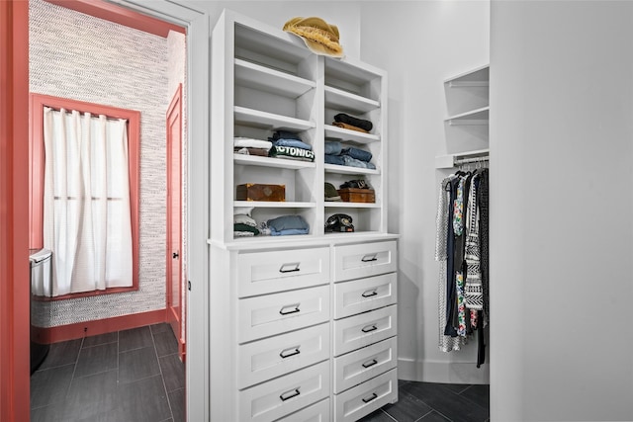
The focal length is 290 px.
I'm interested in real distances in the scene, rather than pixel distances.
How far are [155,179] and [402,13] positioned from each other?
285cm

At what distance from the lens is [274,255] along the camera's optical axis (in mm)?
1405

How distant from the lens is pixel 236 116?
1.55m

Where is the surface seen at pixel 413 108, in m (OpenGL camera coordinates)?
(0.73, 0.78, -2.19)

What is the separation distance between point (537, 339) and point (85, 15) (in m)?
3.98

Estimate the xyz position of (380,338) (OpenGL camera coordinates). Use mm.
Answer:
(397, -794, -1808)

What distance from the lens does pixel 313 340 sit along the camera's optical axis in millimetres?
1529

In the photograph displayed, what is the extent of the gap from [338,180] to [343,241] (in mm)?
653

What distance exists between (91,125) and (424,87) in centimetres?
309

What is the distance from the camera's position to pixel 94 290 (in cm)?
289

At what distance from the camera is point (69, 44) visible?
2695 millimetres

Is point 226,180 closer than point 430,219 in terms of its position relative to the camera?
Yes

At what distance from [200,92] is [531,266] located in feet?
5.32

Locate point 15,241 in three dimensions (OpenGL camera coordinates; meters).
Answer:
(-1.17, -0.12, -1.12)

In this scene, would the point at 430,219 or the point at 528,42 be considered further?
the point at 430,219

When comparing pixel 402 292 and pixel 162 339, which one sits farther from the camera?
pixel 162 339

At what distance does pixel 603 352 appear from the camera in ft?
1.11

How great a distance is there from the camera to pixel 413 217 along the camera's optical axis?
2195mm

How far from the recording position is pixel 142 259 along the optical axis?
3152mm

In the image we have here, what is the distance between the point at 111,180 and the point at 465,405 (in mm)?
3617

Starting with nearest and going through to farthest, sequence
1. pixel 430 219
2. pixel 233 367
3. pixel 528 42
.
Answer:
pixel 528 42
pixel 233 367
pixel 430 219

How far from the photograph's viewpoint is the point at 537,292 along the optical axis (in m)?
0.41

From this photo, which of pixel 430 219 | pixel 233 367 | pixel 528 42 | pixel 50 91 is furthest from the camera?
pixel 50 91
